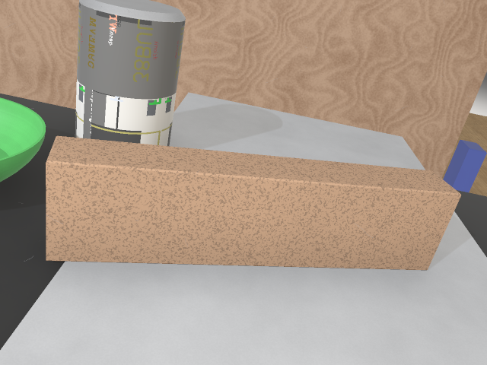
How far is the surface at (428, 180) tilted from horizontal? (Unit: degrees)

0°.

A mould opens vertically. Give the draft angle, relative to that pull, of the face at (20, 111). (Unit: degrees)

13°.

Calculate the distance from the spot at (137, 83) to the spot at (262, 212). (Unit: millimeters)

140 millimetres.

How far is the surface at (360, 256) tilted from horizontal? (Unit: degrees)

90°.

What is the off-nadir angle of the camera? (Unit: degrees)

64°.

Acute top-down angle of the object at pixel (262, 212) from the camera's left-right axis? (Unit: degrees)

12°.

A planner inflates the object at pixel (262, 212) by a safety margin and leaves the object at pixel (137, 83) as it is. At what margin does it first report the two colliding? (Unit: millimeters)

89 millimetres.

